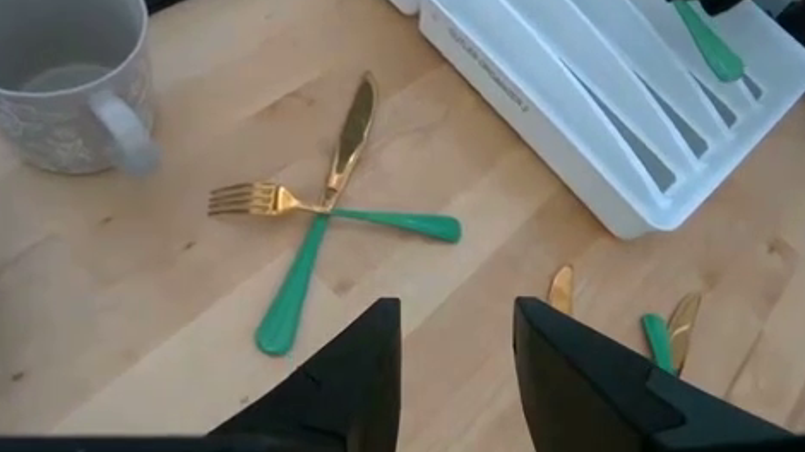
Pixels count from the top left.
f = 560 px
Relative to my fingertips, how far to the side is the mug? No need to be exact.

231 millimetres to the left

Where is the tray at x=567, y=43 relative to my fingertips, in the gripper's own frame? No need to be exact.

133 millimetres to the right, then 43 millimetres up, then 419 millimetres forward

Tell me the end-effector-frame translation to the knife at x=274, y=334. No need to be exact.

88 millimetres to the left, then 118 millimetres down, then 195 millimetres forward

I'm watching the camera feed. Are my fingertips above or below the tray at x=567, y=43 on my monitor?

below

